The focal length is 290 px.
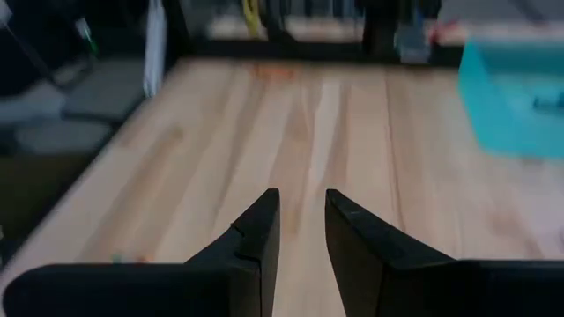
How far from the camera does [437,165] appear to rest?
332 mm

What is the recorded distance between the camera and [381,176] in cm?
32.6

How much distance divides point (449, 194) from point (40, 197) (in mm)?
460

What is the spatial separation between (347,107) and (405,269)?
381mm

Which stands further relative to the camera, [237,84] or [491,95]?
[237,84]

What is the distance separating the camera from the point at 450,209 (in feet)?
0.952

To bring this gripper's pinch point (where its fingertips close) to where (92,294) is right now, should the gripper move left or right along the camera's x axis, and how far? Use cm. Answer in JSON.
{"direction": "left", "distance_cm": 3.3}

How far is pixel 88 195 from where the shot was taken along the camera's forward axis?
0.333m

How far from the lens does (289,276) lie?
0.255m

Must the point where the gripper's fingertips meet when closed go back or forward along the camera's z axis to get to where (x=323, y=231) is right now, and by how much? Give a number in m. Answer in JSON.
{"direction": "forward", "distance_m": 0.174}

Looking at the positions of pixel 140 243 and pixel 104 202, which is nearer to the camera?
pixel 140 243

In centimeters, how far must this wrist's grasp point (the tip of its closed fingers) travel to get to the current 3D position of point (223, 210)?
21.4

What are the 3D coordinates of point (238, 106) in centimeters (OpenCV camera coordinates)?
(-6.2, -7.5, 43.6)

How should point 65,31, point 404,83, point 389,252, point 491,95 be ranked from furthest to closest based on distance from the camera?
point 65,31, point 404,83, point 491,95, point 389,252

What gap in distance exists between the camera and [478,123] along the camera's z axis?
1.169 feet

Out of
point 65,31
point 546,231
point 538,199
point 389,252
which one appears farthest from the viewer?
point 65,31

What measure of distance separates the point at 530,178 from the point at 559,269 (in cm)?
36.5

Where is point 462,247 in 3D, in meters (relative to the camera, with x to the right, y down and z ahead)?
(0.169, 0.084, 0.262)

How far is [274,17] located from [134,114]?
280 mm

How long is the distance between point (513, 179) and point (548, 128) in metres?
0.062

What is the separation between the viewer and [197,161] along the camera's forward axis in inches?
14.19

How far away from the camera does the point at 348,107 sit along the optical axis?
41.7cm

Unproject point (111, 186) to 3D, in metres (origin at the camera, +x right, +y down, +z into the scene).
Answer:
(-0.201, 0.036, 0.341)

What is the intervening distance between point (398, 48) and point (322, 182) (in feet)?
0.977

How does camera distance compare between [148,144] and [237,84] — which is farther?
[237,84]

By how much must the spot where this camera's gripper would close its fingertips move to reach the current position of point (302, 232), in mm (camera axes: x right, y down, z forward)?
(13, 56, 175)

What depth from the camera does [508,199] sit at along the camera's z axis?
11.57 inches
